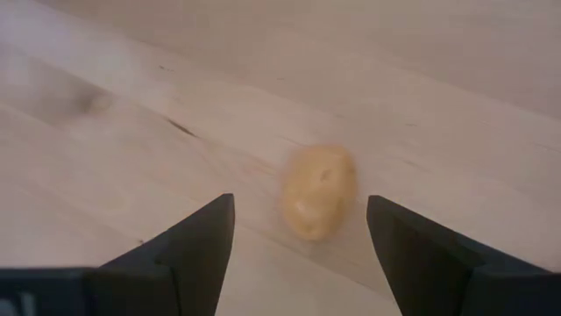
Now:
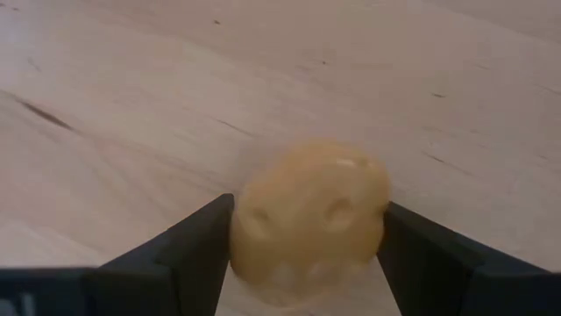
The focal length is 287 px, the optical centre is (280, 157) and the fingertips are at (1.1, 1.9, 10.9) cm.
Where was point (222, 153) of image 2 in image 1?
[280, 153]
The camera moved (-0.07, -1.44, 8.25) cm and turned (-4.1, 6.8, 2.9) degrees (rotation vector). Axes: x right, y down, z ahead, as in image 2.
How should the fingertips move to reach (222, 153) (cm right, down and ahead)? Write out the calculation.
In image 1: (280, 153)
Lens distortion: small
With the camera's turn undone = (280, 153) rotated by (4.1, -6.8, -2.9) degrees = (245, 133)
Shift in x = 245 - 222 = 23 px
Pixels from centre = 245 - 280 = -35 px
Depth = (focal length · move right - pixels from centre · move ahead) / shift = (287 · (-0.07) - (-35) · 8.25) / 23 = (-20.09 - (-288.75)) / 23 = 268.66 / 23 = 11.7 cm
Right of the camera = (x - centre x) · depth / focal length = (222 - 280) · 11.7 / 287 = -2.4 cm
Down from the camera = (y - centre y) · depth / focal length = (153 - 157) · 11.7 / 287 = -0.2 cm
Offset = (right, down, depth) - fingertips = (-2.4, -0.2, 11.7) - (1.1, 1.9, 10.9) = (-3.5, -2.1, 0.8) cm
If I closed now, would that point be between the fingertips? maybe
